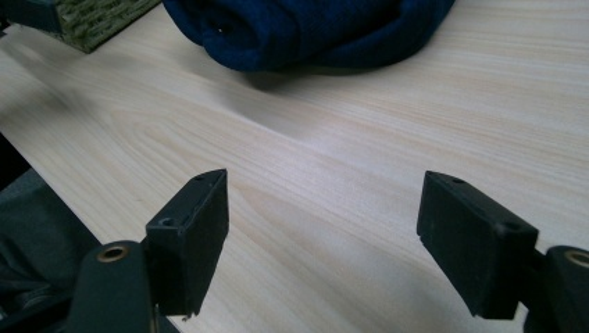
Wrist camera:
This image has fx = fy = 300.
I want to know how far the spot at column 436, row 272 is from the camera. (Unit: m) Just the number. 0.114
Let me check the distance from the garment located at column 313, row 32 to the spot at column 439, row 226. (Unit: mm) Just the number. 130
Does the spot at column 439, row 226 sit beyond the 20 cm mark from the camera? no
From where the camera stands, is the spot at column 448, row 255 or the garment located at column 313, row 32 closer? spot at column 448, row 255
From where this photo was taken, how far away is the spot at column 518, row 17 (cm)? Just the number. 18.4
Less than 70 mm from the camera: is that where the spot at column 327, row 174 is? no
